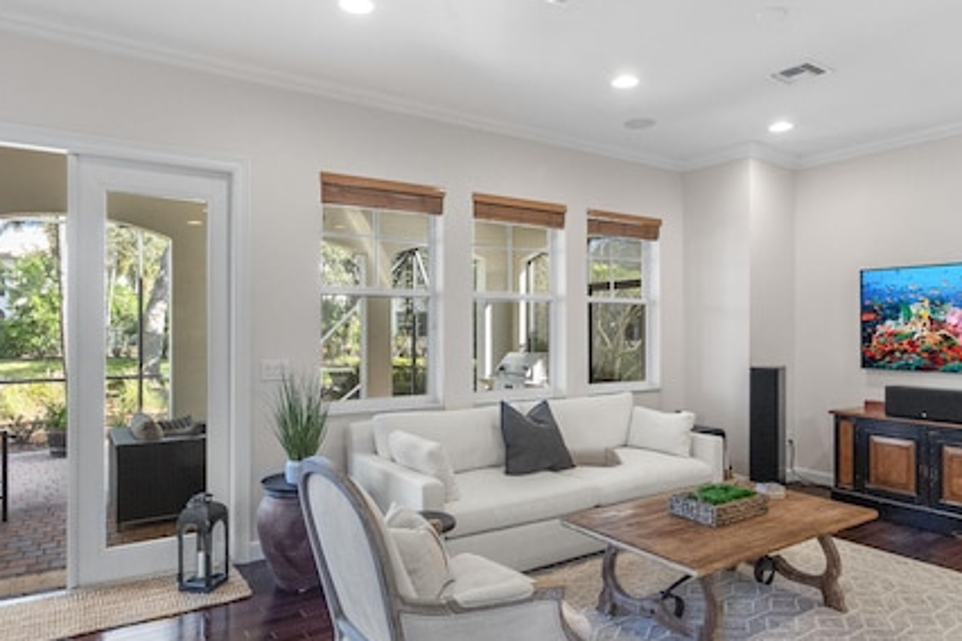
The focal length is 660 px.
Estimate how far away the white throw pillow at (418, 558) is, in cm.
204.7
